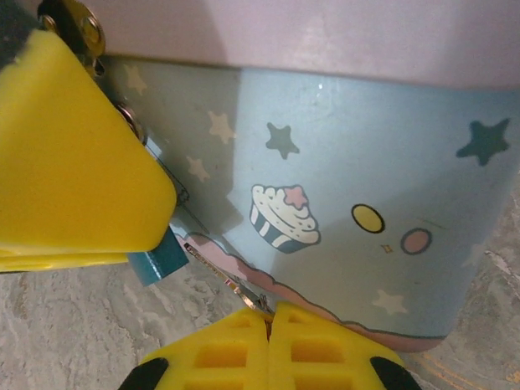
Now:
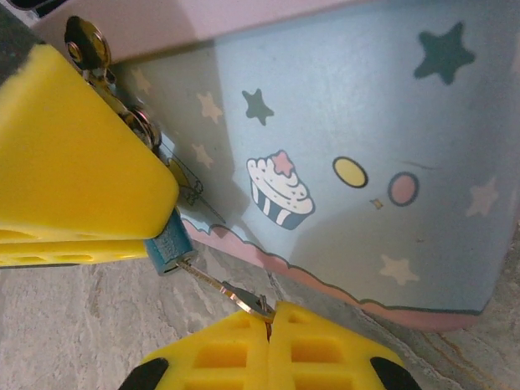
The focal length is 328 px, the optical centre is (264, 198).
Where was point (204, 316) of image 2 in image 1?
[162, 316]
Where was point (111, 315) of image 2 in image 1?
[44, 315]
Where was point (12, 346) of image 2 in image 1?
out of view
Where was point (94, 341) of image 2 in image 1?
[20, 346]
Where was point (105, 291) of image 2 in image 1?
[34, 288]
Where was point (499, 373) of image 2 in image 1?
[450, 363]
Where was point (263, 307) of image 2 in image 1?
on the gripper
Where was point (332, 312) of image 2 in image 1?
hidden
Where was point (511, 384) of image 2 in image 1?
[459, 372]
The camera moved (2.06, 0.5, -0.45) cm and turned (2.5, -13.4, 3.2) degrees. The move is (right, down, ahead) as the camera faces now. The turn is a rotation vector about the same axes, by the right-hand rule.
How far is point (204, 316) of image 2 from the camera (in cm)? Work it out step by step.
In image 1: (162, 316)
Lens distortion: small
Corrected for the turn = (162, 316) rotated by (-2.5, 13.4, -3.2) degrees = (248, 331)
Parallax in x = 248 − 204 = 44 px
Pixels from centre = 248 − 264 = -16 px
Depth = (focal length × move right − pixels from centre × move ahead) ÷ parallax = (328 × 2.06 − (-16) × (-0.45)) ÷ 44 = (675.68 − 7.2) ÷ 44 = 668.48 ÷ 44 = 15.2 cm
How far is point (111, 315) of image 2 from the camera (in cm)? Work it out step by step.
In image 1: (44, 315)
Lens distortion: small
Corrected for the turn = (44, 315) rotated by (-2.5, 13.4, -3.2) degrees = (145, 326)
Parallax in x = 145 − 111 = 34 px
Pixels from centre = 145 − 264 = -119 px
Depth = (focal length × move right − pixels from centre × move ahead) ÷ parallax = (328 × 2.06 − (-119) × (-0.45)) ÷ 34 = (675.68 − 53.55) ÷ 34 = 622.13 ÷ 34 = 18.3 cm
